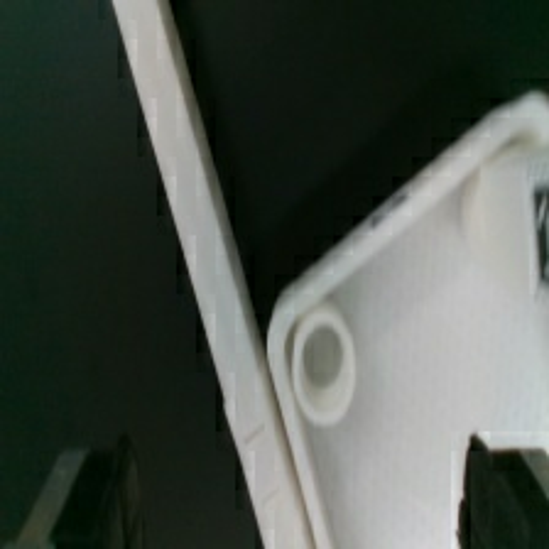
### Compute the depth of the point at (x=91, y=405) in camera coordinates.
234 mm or so.

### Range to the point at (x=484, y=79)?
It's about 207 mm away.

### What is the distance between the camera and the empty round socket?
Close to 213 mm.

